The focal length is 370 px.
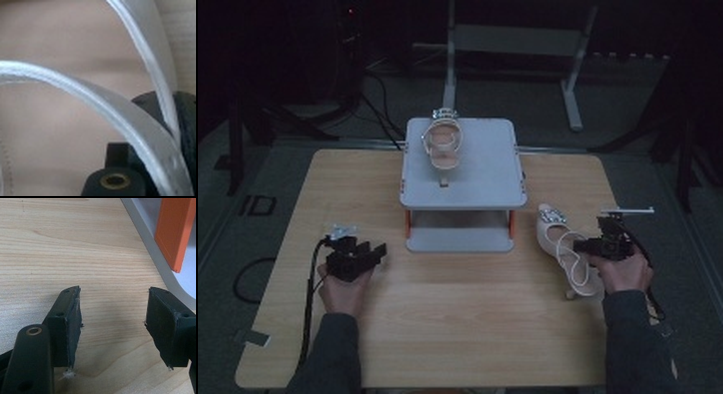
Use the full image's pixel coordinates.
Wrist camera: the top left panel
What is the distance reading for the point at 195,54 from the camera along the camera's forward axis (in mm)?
168

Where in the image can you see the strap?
[26, 75]

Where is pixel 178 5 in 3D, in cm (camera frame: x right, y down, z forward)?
(4.0, -4.5, 17.8)

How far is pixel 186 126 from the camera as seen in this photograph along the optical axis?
89 millimetres

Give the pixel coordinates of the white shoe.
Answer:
(51,75)

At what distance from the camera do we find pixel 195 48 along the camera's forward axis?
0.555ft

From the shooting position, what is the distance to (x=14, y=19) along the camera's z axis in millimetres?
151

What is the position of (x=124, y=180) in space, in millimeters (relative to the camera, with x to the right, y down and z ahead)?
(5, 17, 74)

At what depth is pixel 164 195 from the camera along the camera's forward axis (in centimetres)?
7.5

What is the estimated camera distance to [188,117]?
9.1 centimetres

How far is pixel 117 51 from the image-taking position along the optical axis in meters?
0.139

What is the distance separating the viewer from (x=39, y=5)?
0.151m

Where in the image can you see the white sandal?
[51,115]

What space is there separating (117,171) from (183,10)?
0.400 ft
